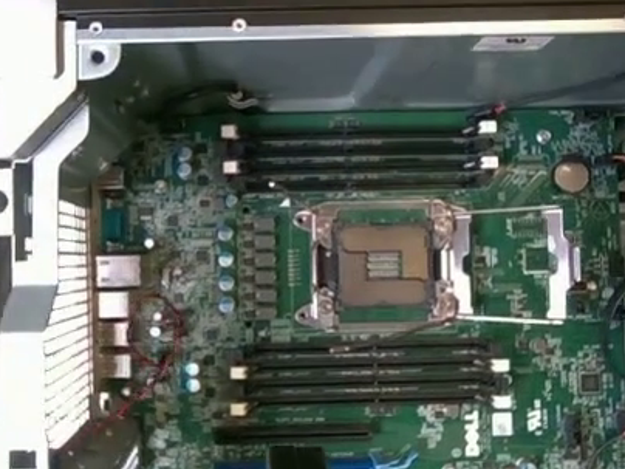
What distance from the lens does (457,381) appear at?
36.3 centimetres

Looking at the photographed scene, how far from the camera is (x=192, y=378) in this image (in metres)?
0.349

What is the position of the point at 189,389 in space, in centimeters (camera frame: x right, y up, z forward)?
(-7.0, -8.8, 34.2)

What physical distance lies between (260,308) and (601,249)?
205mm

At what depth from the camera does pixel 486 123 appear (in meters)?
0.358

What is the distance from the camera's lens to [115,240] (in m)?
0.342

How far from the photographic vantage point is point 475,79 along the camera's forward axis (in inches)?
12.39

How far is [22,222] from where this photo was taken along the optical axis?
0.703 ft

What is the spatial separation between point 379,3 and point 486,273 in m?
0.204

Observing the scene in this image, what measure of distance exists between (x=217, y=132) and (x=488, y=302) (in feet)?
0.620

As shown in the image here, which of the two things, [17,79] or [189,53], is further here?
[189,53]

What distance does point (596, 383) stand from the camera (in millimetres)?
374

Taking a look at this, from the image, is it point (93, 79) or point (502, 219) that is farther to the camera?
point (502, 219)

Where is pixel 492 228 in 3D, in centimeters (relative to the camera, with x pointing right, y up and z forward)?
(10.6, 0.4, 37.3)

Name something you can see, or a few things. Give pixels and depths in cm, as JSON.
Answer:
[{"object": "board", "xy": [529, 372], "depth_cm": 37.0}, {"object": "ram", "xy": [362, 164], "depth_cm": 36.6}, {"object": "socket", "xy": [382, 265], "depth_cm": 36.4}]

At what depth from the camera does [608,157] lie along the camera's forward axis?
0.370 metres

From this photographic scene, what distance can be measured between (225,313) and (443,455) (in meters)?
0.152

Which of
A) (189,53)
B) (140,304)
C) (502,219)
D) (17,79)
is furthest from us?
(502,219)
